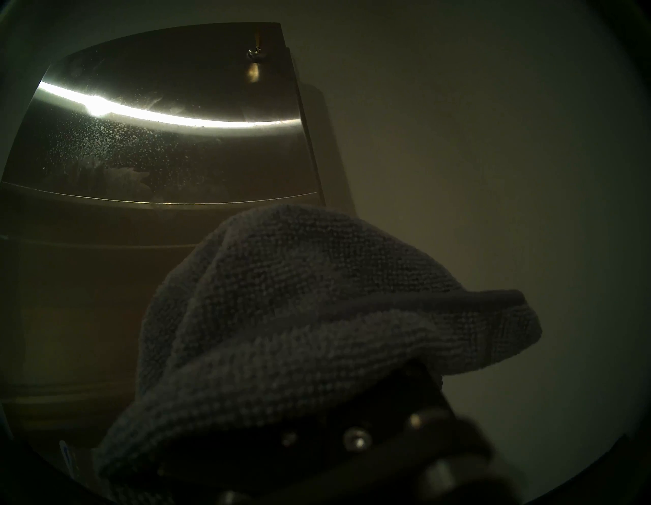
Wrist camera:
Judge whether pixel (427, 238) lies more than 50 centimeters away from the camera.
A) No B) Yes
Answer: A) No
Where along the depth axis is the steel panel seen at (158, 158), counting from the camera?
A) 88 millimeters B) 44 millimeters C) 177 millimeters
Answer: C) 177 millimeters
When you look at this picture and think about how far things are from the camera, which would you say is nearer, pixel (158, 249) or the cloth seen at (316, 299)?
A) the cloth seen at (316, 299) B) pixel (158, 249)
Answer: A) the cloth seen at (316, 299)
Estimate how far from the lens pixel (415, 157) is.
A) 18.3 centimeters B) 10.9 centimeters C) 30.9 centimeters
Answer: C) 30.9 centimeters
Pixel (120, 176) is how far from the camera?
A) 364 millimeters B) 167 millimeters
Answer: B) 167 millimeters
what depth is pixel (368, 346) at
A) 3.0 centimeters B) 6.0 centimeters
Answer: B) 6.0 centimeters
